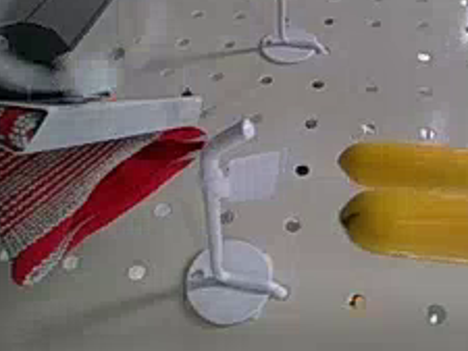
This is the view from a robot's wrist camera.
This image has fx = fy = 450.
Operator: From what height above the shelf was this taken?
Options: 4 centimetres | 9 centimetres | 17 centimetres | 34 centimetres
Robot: 17 centimetres
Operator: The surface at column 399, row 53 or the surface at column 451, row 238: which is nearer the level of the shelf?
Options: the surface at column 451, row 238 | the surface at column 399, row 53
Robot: the surface at column 399, row 53
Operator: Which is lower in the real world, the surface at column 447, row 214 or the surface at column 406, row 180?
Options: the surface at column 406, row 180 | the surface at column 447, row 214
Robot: the surface at column 406, row 180
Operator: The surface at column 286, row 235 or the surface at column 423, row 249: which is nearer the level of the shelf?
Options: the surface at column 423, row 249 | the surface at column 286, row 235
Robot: the surface at column 286, row 235
